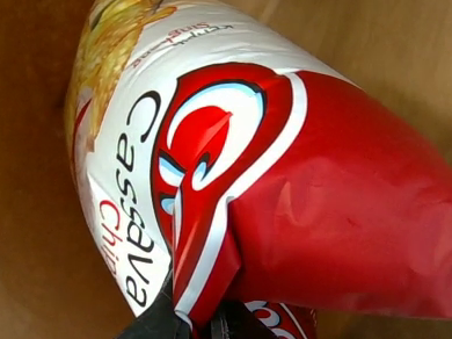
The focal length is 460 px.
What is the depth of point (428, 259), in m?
0.094
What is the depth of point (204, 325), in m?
0.101
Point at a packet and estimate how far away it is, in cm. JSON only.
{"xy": [241, 177], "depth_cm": 9.7}
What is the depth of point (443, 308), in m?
0.097
